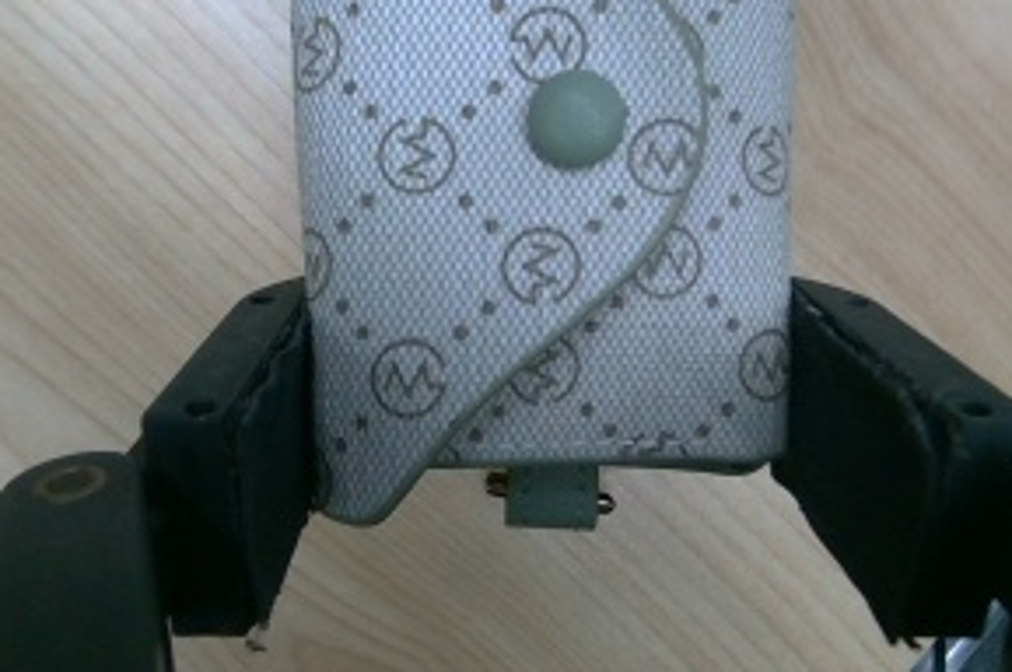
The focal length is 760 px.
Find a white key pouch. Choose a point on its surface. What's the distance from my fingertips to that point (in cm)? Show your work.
Where the fingertips would meet: at (545, 323), depth: about 11.2 cm
White key pouch: at (534, 124), depth: about 7.7 cm
Ahead = object depth - fingertip depth = 7.7 - 11.2 = -3.5 cm
Right of the fingertips: about -0.4 cm
Down from the fingertips: about -2.2 cm
Distance = sqrt(ahead^2 + right^2 + down^2) = sqrt((-3.5)^2 + (-0.4)^2 + (-2.2)^2) = 4.2 cm
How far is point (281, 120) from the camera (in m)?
0.162
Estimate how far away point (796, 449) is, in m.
0.087
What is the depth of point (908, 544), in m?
0.069
